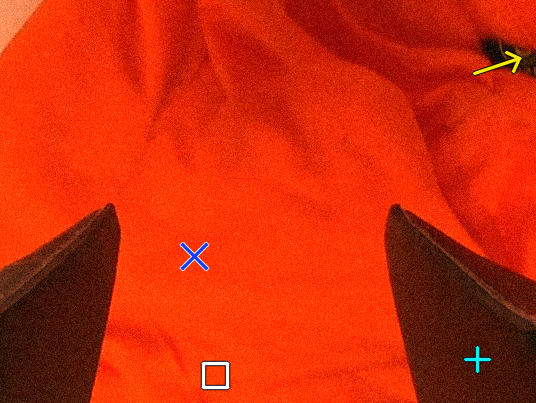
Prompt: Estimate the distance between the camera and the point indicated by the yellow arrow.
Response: Roughly 6.2 in

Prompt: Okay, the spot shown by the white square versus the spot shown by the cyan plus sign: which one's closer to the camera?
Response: The spot shown by the cyan plus sign

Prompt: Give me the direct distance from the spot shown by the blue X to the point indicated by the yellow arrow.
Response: Roughly 4.9 in

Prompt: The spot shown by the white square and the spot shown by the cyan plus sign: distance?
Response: Roughly 6.1 in

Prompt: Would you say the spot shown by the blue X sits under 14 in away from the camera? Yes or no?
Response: Yes

